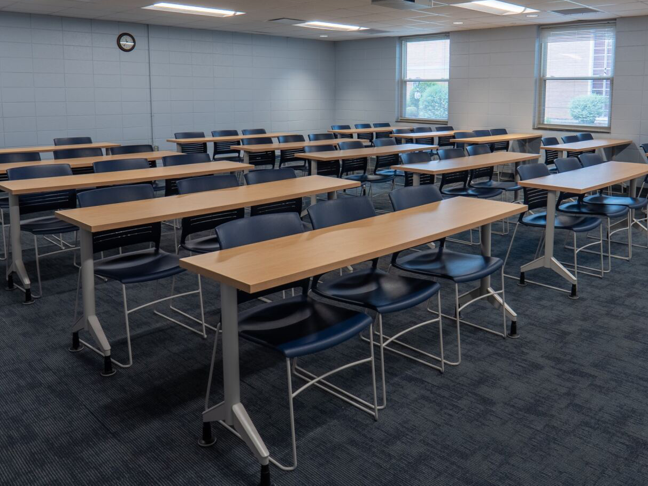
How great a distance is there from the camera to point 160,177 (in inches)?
208

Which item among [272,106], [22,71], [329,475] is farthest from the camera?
[272,106]

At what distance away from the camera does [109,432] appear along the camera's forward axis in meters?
2.86

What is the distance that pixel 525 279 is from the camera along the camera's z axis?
4.86 metres

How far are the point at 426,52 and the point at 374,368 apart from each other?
10284mm

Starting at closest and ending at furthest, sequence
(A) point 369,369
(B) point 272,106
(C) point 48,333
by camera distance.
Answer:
(A) point 369,369 → (C) point 48,333 → (B) point 272,106

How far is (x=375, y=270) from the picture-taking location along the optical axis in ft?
11.6

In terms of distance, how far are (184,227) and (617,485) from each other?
2.87m

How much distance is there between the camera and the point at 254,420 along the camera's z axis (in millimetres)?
2924

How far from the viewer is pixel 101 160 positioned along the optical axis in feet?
19.2

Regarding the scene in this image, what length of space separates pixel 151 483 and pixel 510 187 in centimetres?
519

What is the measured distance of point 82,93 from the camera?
10.2m

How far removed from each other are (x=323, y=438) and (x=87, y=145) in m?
6.63

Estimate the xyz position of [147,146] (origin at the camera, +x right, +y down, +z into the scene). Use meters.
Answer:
(-2.10, -1.15, 7.69)

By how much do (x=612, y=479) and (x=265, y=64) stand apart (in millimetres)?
11298

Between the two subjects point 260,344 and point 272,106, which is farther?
point 272,106

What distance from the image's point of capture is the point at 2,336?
4.02 m

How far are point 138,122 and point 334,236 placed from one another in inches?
341

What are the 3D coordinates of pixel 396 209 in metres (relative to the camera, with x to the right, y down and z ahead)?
(0.46, -0.21, 3.90)

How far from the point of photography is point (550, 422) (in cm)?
280

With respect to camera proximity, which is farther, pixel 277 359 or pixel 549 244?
pixel 549 244

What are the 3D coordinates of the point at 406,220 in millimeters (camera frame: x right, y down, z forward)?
(466, -130, 3523)

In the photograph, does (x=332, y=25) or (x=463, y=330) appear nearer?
(x=463, y=330)
